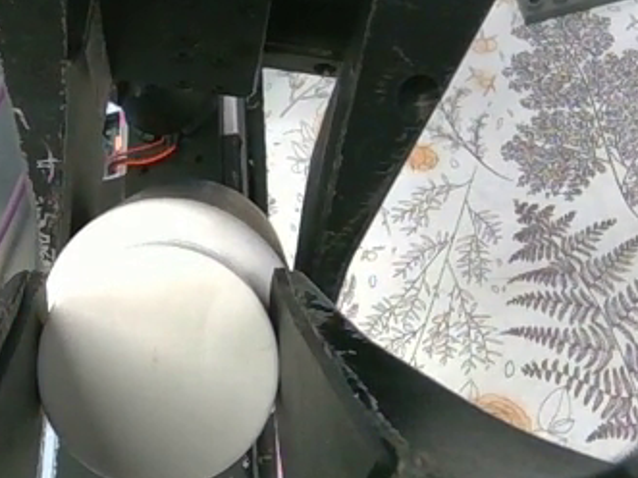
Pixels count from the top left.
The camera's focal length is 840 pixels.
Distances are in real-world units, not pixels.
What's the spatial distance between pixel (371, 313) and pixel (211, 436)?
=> 37.5 centimetres.
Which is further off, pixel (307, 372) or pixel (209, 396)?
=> Pixel (209, 396).
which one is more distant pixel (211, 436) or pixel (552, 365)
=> Pixel (552, 365).
